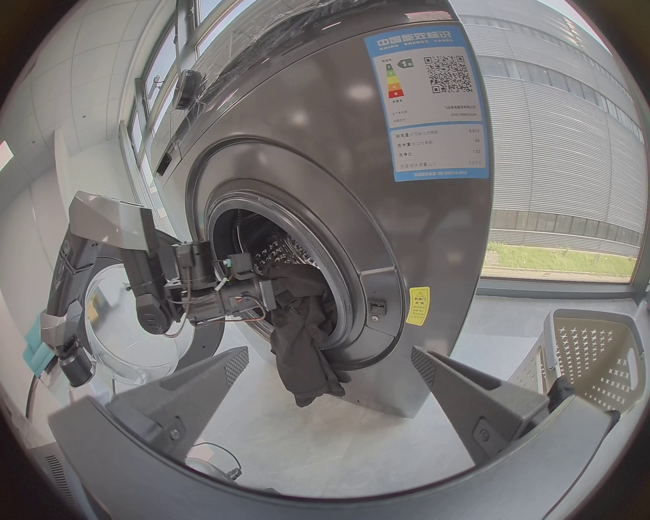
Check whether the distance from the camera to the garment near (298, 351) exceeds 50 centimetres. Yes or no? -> No
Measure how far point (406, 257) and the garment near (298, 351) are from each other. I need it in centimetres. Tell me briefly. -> Point (406, 257) and the garment near (298, 351) are 26.4 centimetres apart.
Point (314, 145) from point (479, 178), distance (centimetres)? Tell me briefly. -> Measured point to point, point (314, 145) and point (479, 178) are 12.4 centimetres apart.
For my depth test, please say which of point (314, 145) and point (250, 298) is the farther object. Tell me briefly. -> When point (314, 145) and point (250, 298) are compared by camera distance, the farther is point (250, 298).
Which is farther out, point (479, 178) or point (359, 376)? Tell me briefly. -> Of point (479, 178) and point (359, 376), the more remote from the camera is point (359, 376).
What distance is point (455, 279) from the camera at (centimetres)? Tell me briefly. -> Point (455, 279) has a depth from the camera of 13.0 centimetres.
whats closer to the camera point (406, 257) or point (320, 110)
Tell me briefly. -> Of point (406, 257) and point (320, 110), nearest the camera position is point (320, 110).
